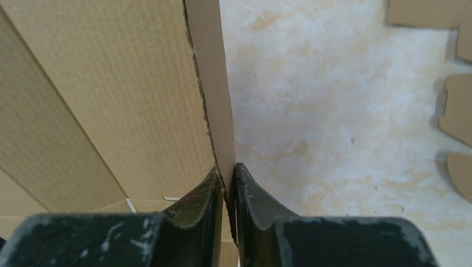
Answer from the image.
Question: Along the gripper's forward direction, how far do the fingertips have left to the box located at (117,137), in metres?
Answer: 0.018 metres

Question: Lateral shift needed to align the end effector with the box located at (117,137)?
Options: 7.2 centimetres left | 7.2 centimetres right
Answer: 7.2 centimetres left

